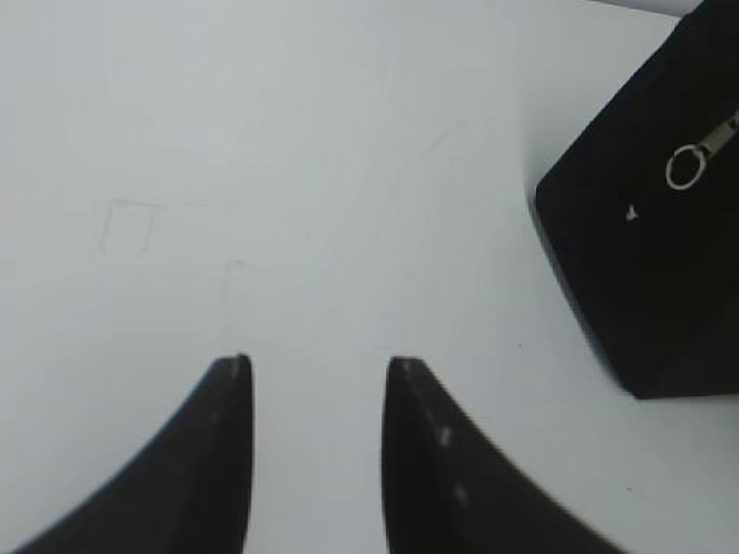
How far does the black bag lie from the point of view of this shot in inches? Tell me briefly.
Its depth is about 13.8in.
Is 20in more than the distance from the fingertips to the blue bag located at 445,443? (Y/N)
I don't see a blue bag.
